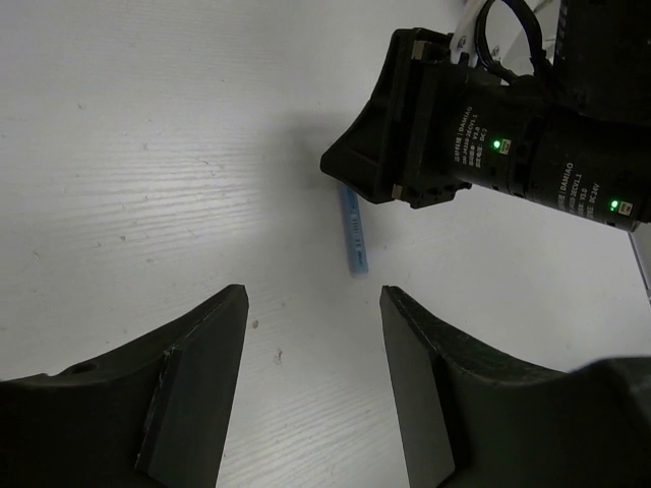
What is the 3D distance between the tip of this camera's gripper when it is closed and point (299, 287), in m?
0.14

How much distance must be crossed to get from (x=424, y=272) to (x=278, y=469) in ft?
0.64

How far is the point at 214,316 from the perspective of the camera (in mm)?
110

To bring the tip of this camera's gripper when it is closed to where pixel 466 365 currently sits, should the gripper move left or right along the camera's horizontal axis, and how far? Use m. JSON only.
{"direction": "right", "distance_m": 0.031}

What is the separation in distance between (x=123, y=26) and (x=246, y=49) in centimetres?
8.5

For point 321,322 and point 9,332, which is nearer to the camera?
point 9,332

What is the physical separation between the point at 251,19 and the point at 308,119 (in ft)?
0.29

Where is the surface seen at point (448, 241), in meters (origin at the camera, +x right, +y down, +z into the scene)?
(0.113, -0.008, 0.376)

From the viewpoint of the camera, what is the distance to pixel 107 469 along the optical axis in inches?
2.46

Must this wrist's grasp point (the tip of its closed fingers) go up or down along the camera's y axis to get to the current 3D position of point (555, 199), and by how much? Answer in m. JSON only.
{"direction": "up", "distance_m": 0.040}

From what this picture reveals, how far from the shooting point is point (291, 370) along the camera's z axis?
0.27m

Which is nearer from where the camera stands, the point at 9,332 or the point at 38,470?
the point at 38,470

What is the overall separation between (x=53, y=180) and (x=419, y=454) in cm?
23.9

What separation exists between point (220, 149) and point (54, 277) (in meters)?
0.13

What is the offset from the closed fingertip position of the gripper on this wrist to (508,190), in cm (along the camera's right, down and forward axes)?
(10.1, -4.8, 6.1)

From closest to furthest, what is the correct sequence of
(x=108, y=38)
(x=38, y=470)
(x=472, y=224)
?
(x=38, y=470) → (x=108, y=38) → (x=472, y=224)

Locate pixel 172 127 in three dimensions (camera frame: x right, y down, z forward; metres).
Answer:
(-0.104, -0.082, 0.265)

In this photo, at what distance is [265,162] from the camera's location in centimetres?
29.5

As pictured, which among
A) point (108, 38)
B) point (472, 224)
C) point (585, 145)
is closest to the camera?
point (585, 145)

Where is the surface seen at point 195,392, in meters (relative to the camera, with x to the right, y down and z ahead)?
(-0.031, 0.034, 0.094)

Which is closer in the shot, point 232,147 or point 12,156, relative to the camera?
point 12,156

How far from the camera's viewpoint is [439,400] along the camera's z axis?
0.07 metres

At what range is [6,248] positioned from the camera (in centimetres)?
20.8

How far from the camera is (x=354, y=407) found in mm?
293

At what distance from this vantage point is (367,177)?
27.5 cm

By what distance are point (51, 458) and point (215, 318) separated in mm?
59

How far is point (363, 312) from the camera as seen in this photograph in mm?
313
